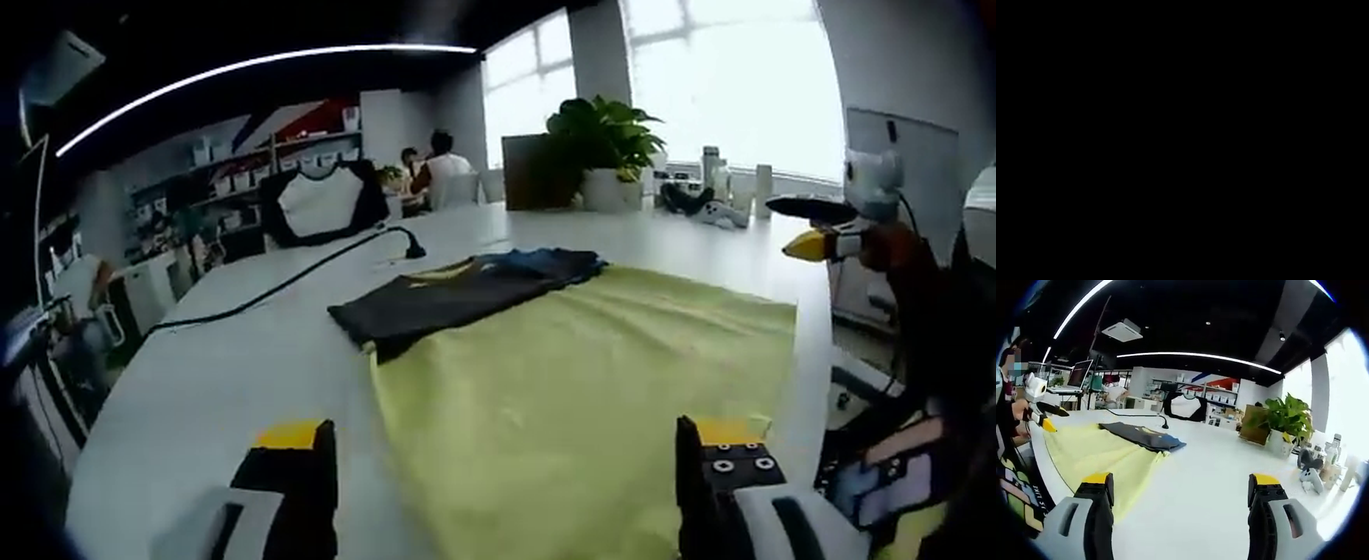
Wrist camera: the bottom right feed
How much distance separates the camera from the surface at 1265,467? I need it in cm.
35
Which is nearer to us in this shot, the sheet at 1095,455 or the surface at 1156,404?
sheet at 1095,455
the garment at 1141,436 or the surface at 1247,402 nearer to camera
garment at 1141,436
